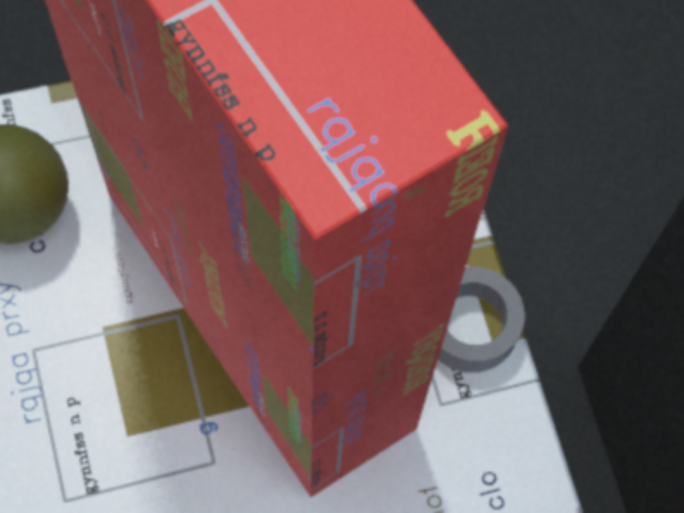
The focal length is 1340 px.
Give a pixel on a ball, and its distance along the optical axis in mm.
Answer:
(6, 183), 623 mm

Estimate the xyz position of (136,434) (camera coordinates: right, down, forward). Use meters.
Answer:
(-0.096, 0.084, 0.634)

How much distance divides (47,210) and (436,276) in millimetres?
264

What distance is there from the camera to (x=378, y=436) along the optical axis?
0.60m

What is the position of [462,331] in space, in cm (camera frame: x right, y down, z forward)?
(5.9, 3.7, 65.8)

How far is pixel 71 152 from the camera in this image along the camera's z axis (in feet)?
2.26

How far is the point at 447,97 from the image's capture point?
356 millimetres

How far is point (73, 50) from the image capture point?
52.7 centimetres

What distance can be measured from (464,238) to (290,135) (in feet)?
0.29

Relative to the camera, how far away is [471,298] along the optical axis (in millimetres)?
665

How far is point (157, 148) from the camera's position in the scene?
477mm

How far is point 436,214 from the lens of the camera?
38.1cm

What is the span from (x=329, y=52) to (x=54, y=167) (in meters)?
0.31

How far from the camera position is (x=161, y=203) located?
0.54 m

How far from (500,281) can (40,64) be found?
1.18 m
